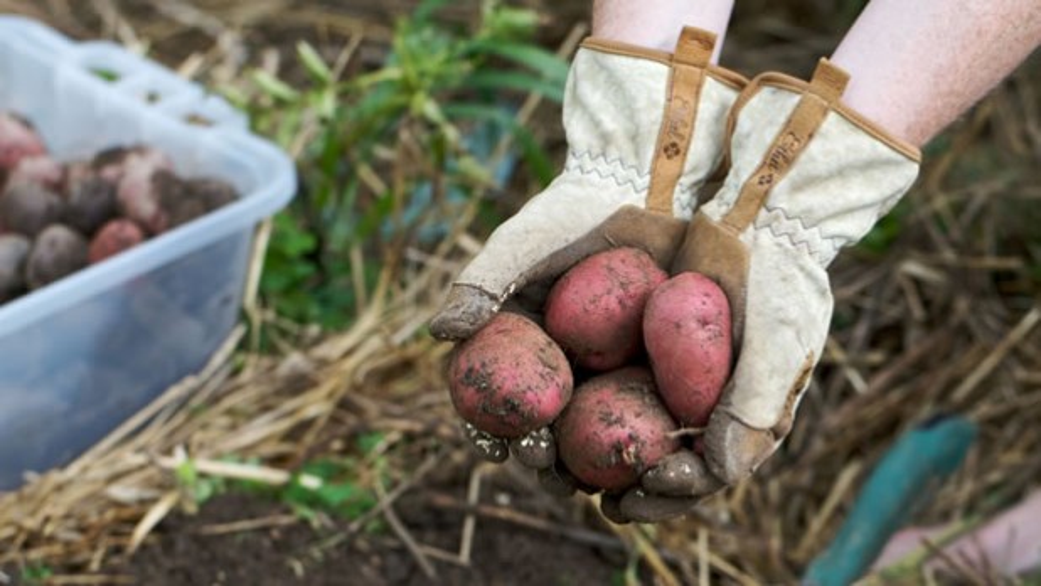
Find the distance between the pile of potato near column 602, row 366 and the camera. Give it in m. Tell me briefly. Maybe 1.142 m.
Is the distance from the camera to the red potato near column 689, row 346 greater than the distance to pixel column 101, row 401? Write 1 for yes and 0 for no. 0
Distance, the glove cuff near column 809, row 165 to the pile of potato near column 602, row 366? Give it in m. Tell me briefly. Approximately 0.160 m.
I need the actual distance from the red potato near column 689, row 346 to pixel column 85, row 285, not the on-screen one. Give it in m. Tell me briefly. About 0.516 m.
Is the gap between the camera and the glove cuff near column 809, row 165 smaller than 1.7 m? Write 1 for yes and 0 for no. 1
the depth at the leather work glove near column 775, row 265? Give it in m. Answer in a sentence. It's about 1.132 m away.
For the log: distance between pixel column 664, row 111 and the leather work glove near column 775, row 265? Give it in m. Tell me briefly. Close to 0.121 m.
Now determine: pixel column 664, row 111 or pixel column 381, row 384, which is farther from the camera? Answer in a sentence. Pixel column 381, row 384, it's more distant.
